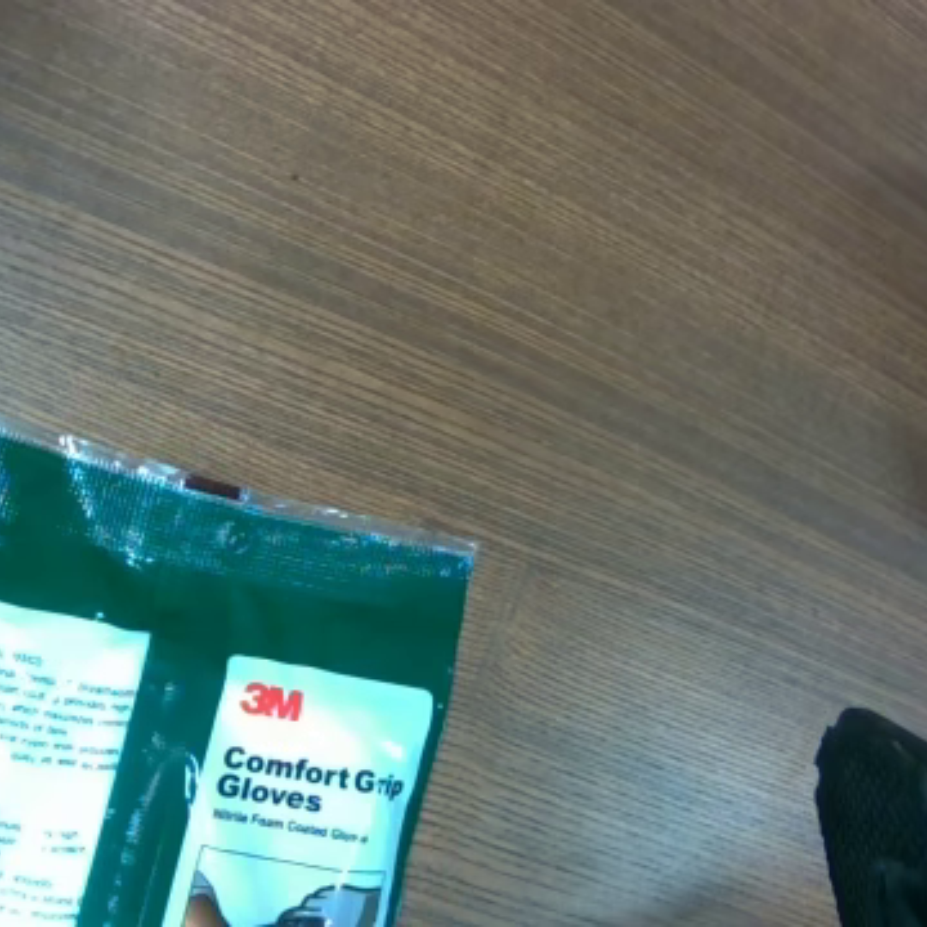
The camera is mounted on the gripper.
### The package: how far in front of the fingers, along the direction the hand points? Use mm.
97 millimeters

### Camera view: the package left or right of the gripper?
Left

